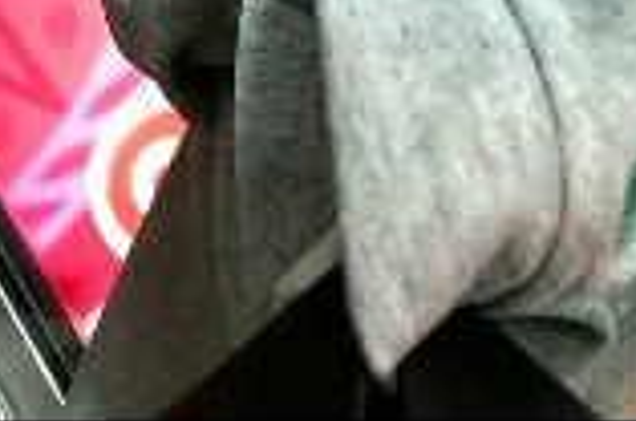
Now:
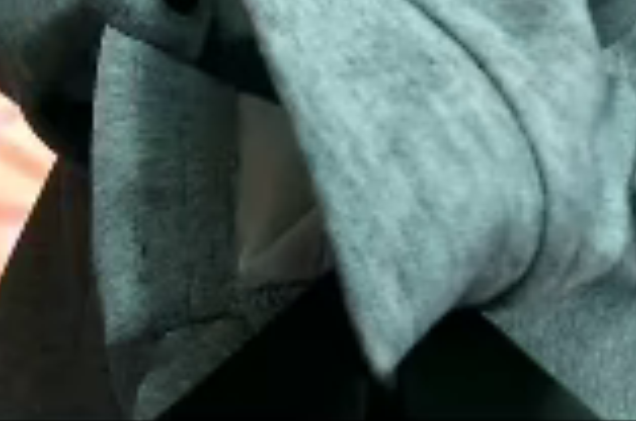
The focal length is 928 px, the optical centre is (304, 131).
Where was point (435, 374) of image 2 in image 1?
on the gripper
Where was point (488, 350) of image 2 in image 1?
on the gripper
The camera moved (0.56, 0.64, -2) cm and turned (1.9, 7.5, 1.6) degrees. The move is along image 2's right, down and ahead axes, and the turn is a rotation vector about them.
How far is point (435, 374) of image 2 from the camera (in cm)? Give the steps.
Match in image 1: it moves with the camera, so can't triangulate
Depth by eye ≈ 11.6 cm
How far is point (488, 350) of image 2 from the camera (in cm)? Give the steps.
Match in image 1: it moves with the camera, so can't triangulate
Depth by eye ≈ 12.1 cm
